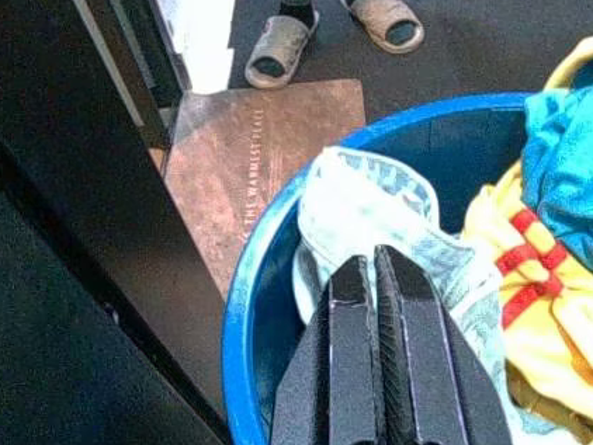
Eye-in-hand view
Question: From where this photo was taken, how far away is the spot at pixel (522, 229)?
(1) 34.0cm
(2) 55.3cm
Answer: (1) 34.0cm

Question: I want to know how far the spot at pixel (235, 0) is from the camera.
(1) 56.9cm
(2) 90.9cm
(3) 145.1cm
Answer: (3) 145.1cm

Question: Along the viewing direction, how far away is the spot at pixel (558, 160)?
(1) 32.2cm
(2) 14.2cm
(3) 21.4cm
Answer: (1) 32.2cm

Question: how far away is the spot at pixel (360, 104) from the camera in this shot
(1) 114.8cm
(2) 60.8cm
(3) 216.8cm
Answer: (1) 114.8cm

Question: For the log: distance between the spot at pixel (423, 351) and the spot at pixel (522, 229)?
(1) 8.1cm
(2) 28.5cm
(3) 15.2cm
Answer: (2) 28.5cm

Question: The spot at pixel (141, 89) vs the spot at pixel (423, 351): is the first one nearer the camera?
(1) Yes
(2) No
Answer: (2) No

